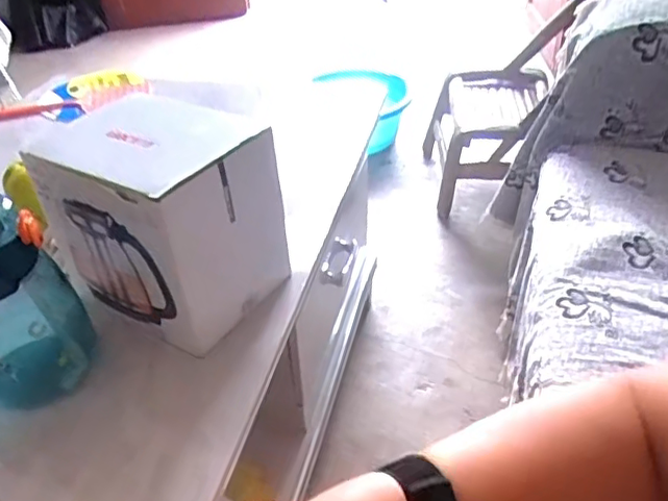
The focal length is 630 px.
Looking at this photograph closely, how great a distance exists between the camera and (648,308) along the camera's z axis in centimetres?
79.2

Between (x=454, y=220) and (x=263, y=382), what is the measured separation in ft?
3.723

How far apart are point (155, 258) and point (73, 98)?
818 millimetres

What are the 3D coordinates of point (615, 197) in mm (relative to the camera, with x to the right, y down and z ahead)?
(447, -84, 1010)

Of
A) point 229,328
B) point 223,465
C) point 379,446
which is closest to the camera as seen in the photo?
point 223,465

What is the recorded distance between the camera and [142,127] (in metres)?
0.633

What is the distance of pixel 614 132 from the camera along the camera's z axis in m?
1.122

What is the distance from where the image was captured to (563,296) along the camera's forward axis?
32.47 inches

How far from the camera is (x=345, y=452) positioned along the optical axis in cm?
110.5

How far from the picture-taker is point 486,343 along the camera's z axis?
1307 millimetres

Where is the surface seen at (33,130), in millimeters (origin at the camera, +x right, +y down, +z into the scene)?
(-556, -222, 1161)

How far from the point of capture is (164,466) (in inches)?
22.86

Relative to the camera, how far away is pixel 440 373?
125.5 centimetres

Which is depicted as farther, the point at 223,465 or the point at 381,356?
the point at 381,356

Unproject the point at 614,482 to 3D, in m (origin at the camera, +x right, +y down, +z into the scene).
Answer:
(0.131, 0.109, 0.294)

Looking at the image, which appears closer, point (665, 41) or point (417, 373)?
point (665, 41)

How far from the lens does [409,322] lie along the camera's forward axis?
53.86 inches

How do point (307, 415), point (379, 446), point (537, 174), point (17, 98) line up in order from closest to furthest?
point (307, 415), point (379, 446), point (537, 174), point (17, 98)

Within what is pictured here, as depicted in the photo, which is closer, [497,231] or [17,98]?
[497,231]

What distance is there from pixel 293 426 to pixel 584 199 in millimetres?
578

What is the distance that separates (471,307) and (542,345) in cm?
59.8

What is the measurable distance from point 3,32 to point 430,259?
1.584 m

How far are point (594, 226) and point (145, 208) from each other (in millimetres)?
670
